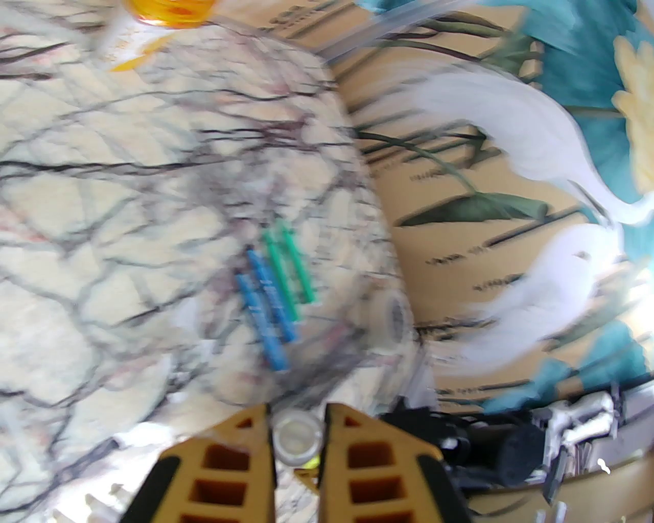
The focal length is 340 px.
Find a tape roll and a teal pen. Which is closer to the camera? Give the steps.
Tape roll: at (389, 313), depth ≈ 54.3 cm
Teal pen: at (287, 235), depth ≈ 41.2 cm
Compare the depths: 41.2 < 54.3
Answer: teal pen
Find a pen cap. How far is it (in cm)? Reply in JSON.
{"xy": [296, 429], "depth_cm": 7.5}
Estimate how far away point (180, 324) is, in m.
0.280
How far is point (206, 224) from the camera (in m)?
0.329
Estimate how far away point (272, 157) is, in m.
0.440
